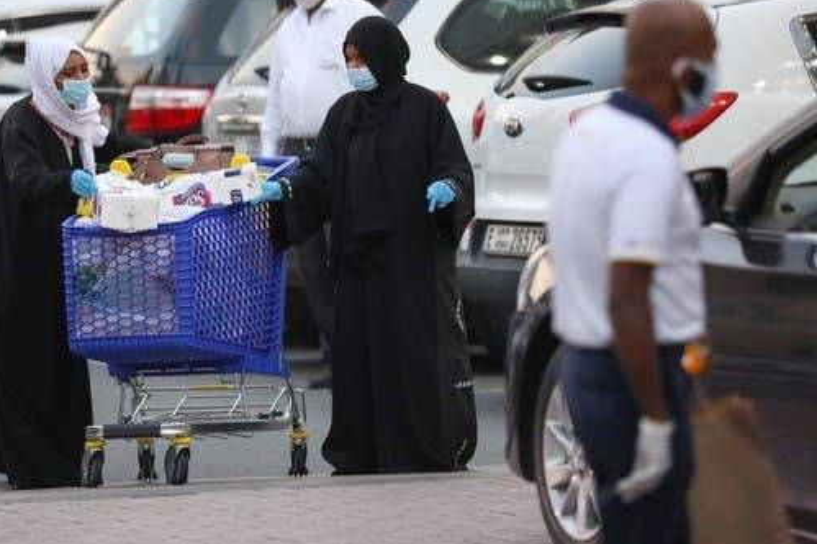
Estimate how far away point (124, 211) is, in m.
17.891
